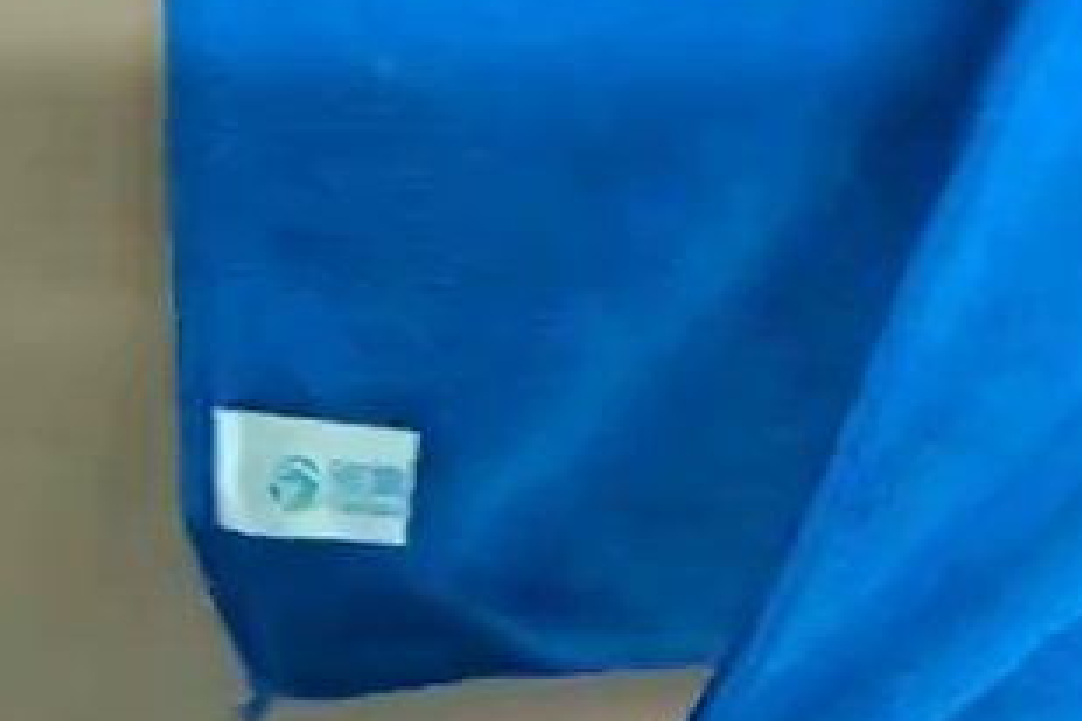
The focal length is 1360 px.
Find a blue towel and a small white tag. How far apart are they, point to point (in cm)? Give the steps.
Blue towel: pixel (964, 197), depth ≈ 22.9 cm
Small white tag: pixel (320, 477), depth ≈ 23.8 cm
Difference across the image ≈ 12.1 cm
Depth difference = 23.8 − 22.9 = 0.9 cm
Straight-line distance = √(difference across the image² + depth difference²) = √(12.1² + 0.9²) = 12.1 cm
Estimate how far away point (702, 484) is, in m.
0.26
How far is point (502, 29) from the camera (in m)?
0.21
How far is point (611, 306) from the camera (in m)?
0.24
